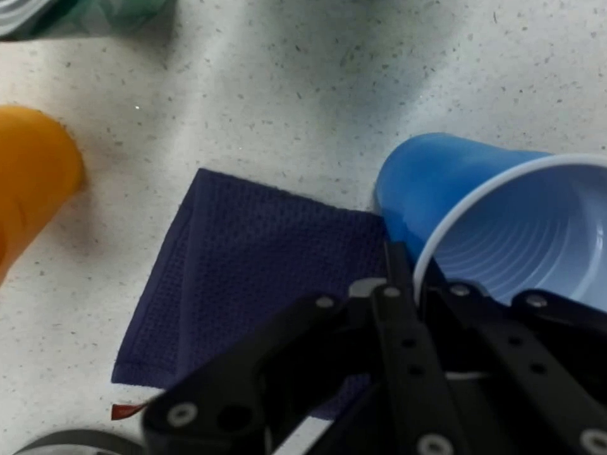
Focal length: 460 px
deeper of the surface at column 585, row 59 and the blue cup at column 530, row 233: the surface at column 585, row 59
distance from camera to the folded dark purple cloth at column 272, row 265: 0.257 meters
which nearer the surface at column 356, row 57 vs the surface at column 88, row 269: the surface at column 356, row 57
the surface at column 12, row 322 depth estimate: 0.286 meters
